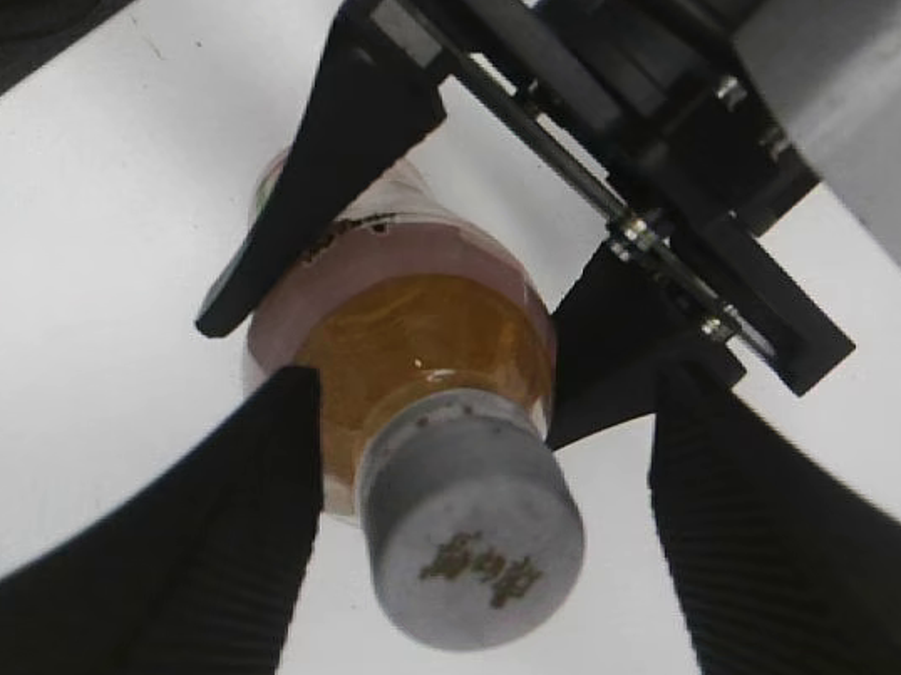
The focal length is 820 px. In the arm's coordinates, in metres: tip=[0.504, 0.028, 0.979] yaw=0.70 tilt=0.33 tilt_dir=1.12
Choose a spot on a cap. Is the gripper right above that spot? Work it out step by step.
Cap: at (473, 526)
Where the gripper would land: (493, 429)
Offset right in the image ≈ -0.007 m
Offset up in the image ≈ -0.006 m
Image right, in the arm's axes = (cos(yaw), sin(yaw)) = (cos(0.70), sin(0.70)) = (0.765, 0.644)
Image up, in the arm's axes = (-sin(yaw), cos(yaw)) = (-0.644, 0.765)
Move = offset right * image right + offset up * image up = -0.007 * (0.765, 0.644) + (-0.006) * (-0.644, 0.765) = (-0.001, -0.009) m
Target = tip + move = (0.504, 0.028) + (-0.001, -0.009) = (0.503, 0.019) m
Length of the move = sqrt((-0.001)^2 + (-0.009)^2) = 0.009 m
Lined up (within 0.02 m)? 0.009 < 0.02, so yes
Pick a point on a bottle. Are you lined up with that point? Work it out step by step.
Bottle: at (421, 322)
Where the gripper would land: (493, 429)
Offset right in the image ≈ -0.004 m
Offset up in the image ≈ 0.007 m
Image right, in the arm's axes = (cos(yaw), sin(yaw)) = (cos(0.70), sin(0.70)) = (0.765, 0.644)
Image up, in the arm's axes = (-sin(yaw), cos(yaw)) = (-0.644, 0.765)
Move = offset right * image right + offset up * image up = -0.004 * (0.765, 0.644) + 0.007 * (-0.644, 0.765) = (-0.008, 0.003) m
Target = tip + move = (0.504, 0.028) + (-0.008, 0.003) = (0.496, 0.031) m
Length of the move = sqrt((-0.008)^2 + 0.003^2) = 0.009 m
Lined up (within 0.02 m)? 0.009 < 0.02, so yes
